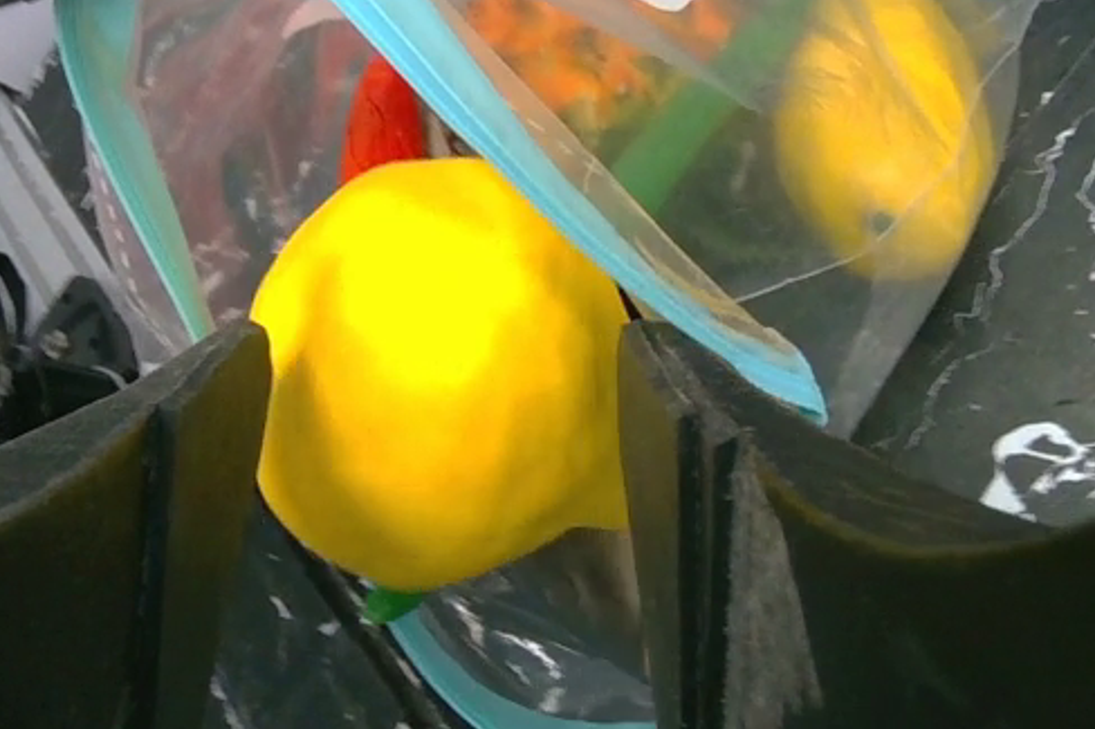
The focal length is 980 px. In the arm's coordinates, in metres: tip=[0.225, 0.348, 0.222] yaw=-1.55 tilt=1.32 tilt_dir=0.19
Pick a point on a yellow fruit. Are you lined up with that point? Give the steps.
Yellow fruit: pixel (436, 312)
Going straight down, the gripper lands at: (441, 339)
Error right in the image ≈ -0.001 m
Error up in the image ≈ 0.004 m
Image right, in the arm's axes = (cos(yaw), sin(yaw)) = (cos(-1.55), sin(-1.55)) = (0.021, -1.000)
Image up, in the arm's axes = (-sin(yaw), cos(yaw)) = (1.000, 0.021)
Move = error right × image right + error up × image up = -0.001 × (0.021, -1.000) + 0.004 × (1.000, 0.021) = (0.004, 0.001) m
Goal = tip + move = (0.225, 0.348) + (0.004, 0.001) = (0.229, 0.349) m
Distance to move = √(0.004² + 0.001²) = 0.004 m
Lined up (within 0.02 m)? 0.004 < 0.02, so yes
